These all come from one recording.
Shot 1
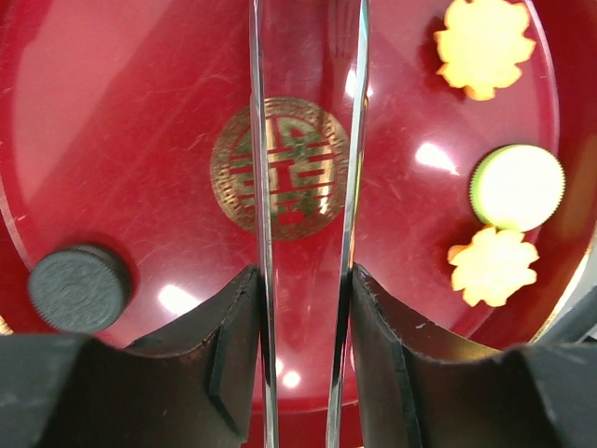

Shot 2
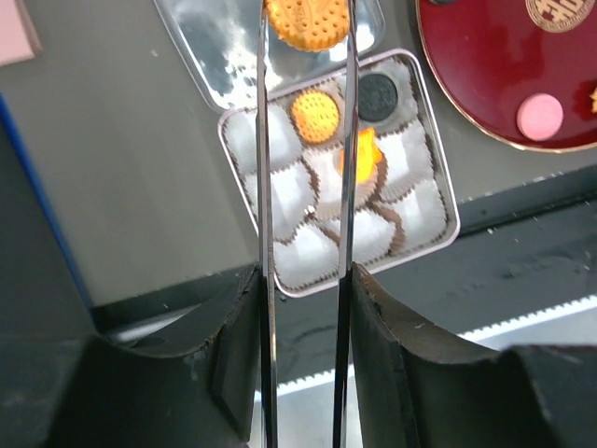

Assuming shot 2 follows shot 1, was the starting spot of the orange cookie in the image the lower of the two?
yes
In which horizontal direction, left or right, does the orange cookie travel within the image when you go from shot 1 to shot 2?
left
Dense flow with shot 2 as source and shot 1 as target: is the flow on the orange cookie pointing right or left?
right
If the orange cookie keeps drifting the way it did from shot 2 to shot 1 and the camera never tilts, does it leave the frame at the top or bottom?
bottom
